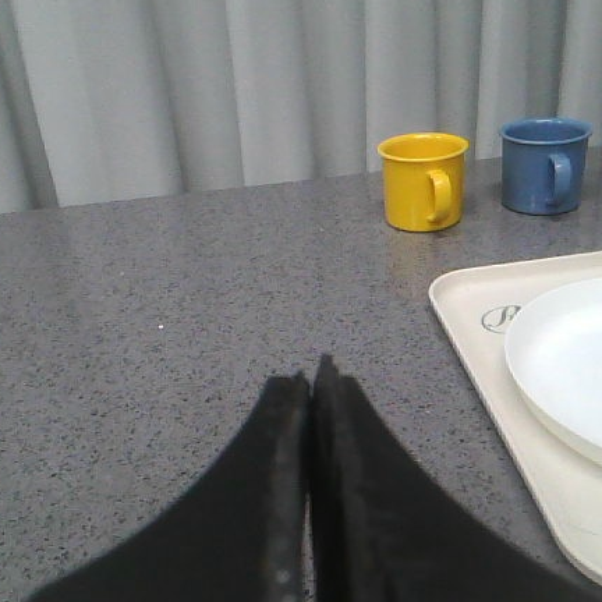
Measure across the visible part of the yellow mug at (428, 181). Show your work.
True size ≈ 6.6 cm
Opposite edges: (383, 181), (463, 181)
Apparent size = 463 - 383 = 80 px
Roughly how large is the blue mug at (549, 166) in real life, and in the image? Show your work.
True size ≈ 6.7 cm
Opposite edges: (502, 166), (584, 166)
Apparent size = 584 - 502 = 82 px
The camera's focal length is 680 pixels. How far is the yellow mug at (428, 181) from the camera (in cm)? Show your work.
Distance from the camera = focal length × true size / apparent size = 680 × 6.6 / 80 = 56.1 cm
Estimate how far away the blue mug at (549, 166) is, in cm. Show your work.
Distance from the camera = focal length × true size / apparent size = 680 × 6.7 / 82 = 55.6 cm
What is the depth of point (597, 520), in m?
0.294
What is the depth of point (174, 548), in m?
0.065
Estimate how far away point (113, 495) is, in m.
0.335
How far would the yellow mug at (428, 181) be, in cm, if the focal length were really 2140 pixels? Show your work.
Distance from the camera = focal length × true size / apparent size = 2140 × 6.6 / 80 = 176.6 cm
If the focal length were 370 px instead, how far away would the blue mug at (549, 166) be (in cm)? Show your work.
Distance from the camera = focal length × true size / apparent size = 370 × 6.7 / 82 = 30.2 cm
